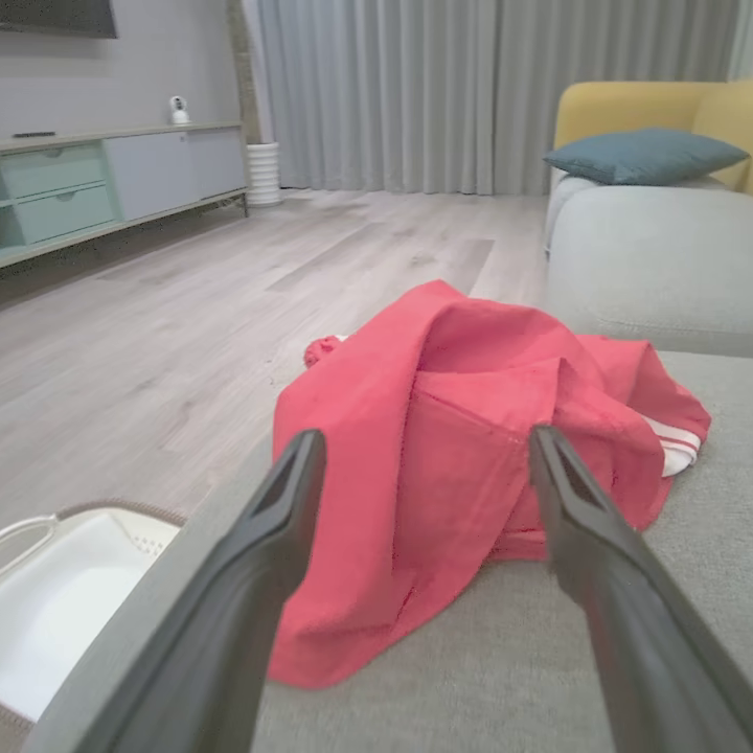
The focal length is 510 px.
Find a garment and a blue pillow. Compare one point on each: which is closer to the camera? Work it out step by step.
Garment: at (426, 395), depth ≈ 22.9 cm
Blue pillow: at (654, 155), depth ≈ 155.1 cm
Compare the depths: 22.9 < 155.1
Closer: garment
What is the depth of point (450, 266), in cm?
205.9
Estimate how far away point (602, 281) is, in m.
0.754
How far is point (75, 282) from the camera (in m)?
1.938
